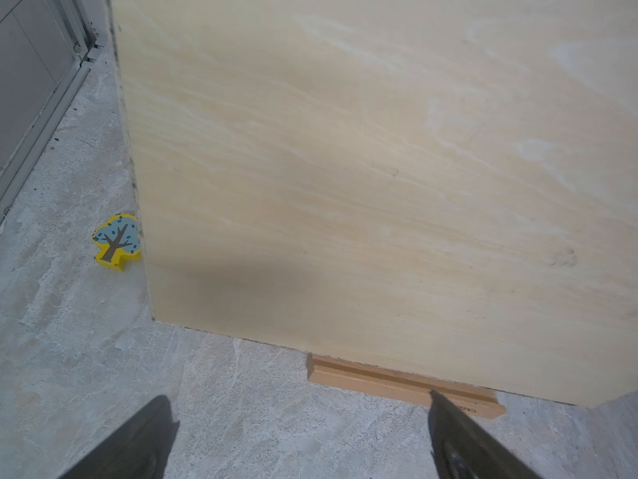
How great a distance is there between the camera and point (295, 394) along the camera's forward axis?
258mm

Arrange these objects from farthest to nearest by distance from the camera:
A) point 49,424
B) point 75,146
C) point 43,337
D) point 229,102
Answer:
point 75,146
point 43,337
point 49,424
point 229,102

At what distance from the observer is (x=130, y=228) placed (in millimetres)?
266

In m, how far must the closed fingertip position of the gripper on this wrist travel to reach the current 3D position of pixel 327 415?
0.199

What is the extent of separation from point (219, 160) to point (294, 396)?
0.227 m

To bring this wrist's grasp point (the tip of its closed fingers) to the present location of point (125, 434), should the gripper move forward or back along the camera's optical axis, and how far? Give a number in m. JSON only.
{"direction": "back", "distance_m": 0.025}

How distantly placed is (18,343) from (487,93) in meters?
0.367

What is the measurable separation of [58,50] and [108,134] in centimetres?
15.4

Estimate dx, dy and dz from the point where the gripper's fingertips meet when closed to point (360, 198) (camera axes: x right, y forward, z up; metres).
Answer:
(0.026, 0.039, 0.072)

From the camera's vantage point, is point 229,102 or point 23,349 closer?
point 229,102

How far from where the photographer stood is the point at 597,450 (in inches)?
12.84

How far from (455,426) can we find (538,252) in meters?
0.122

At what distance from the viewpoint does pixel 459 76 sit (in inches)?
4.05

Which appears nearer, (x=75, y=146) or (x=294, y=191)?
(x=294, y=191)

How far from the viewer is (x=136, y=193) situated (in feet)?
0.406

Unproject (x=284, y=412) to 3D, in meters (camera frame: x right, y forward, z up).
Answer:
(-0.033, 0.249, -0.156)

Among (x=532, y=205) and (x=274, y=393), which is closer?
(x=532, y=205)

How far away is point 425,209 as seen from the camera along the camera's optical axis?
13.6 cm

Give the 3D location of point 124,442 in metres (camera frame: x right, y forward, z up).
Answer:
(-0.052, 0.065, -0.050)

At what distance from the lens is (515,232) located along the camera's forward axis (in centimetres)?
14.7

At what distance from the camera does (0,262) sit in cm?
23.2

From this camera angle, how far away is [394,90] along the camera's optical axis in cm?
10.4

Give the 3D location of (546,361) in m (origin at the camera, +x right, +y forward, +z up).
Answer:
(0.189, 0.232, -0.096)

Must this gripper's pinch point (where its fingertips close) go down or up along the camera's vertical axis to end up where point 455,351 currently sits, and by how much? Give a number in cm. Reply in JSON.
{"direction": "down", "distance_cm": 2.9}

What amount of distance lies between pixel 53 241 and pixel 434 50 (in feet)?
1.148

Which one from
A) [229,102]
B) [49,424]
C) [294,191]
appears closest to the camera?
[229,102]

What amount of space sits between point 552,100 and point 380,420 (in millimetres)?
276
